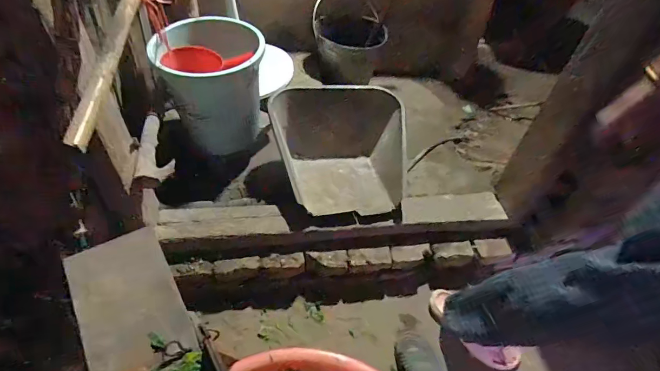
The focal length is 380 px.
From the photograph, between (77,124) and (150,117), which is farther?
(150,117)

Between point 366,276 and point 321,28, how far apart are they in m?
1.127

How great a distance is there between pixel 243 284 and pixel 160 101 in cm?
60.1

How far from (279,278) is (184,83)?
647 millimetres

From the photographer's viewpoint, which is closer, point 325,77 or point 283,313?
point 283,313

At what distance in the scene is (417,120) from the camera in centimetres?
202.1

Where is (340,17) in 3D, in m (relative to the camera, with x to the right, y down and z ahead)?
(0.045, -0.715, 1.632)

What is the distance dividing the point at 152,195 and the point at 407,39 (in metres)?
1.384

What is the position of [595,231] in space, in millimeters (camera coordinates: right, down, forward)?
(648, 112, 936)

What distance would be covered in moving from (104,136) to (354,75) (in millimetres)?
1239

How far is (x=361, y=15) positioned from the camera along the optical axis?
1639mm

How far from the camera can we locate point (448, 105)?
191.7 cm

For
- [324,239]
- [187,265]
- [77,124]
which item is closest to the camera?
[77,124]

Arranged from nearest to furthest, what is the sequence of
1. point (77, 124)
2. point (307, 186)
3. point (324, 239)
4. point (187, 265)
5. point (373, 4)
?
point (77, 124) → point (187, 265) → point (324, 239) → point (307, 186) → point (373, 4)

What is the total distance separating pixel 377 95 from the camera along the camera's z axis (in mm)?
1335

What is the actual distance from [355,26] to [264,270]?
113.3 centimetres

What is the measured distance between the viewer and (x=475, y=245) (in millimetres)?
1155

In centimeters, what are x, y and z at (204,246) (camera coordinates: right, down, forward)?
(-33.8, 16.5, 103.0)

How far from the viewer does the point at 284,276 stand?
107.5 centimetres

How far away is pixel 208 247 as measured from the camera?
103.3 centimetres

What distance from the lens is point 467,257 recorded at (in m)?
1.129

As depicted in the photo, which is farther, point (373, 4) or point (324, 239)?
point (373, 4)

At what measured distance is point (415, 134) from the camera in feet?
6.693
